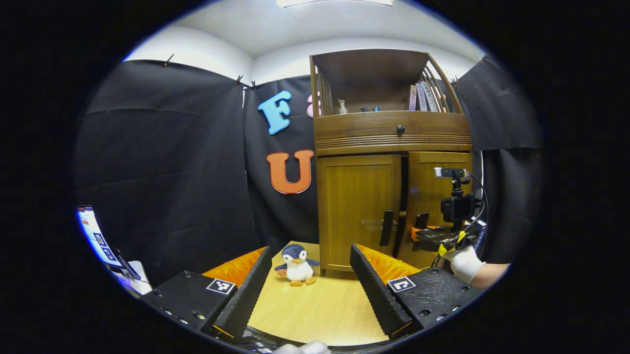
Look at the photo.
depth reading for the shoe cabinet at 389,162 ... 0.441 m.
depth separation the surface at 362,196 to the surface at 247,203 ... 0.450 m.
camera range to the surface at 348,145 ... 0.474 m.
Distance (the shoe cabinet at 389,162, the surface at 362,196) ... 0.147 m.
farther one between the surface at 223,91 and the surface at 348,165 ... The surface at 223,91.
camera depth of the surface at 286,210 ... 0.984 m.
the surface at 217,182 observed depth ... 0.767 m.
